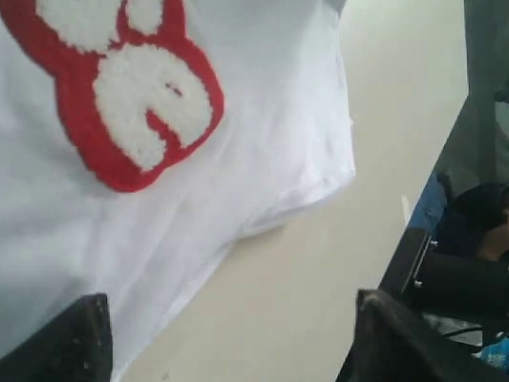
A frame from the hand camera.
Prompt: Along the gripper's pointing direction, how far is the fingertip plane from the red logo at pixel (138, 93)? Answer in centimeters. Reply in plain English.
Response: I'd say 8.9 cm.

Prompt: How far sideways must you move the gripper to be aligned with the red logo at pixel (138, 93)? Answer in centimeters. Reply in plain English.
Response: Close to 3.7 cm left.

